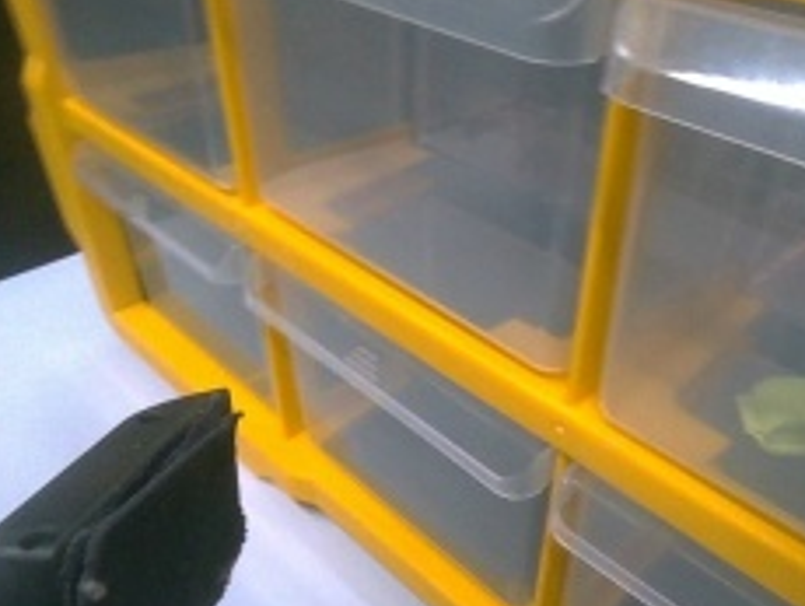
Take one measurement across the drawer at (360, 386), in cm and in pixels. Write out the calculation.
Actual size ≈ 11.2 cm
Edges: (250, 295), (541, 537)
Size in the image = √((541 - 250)² + (537 - 295)²) = 378 px
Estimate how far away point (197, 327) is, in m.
0.314
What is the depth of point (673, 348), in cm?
13.7
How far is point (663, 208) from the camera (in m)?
0.125
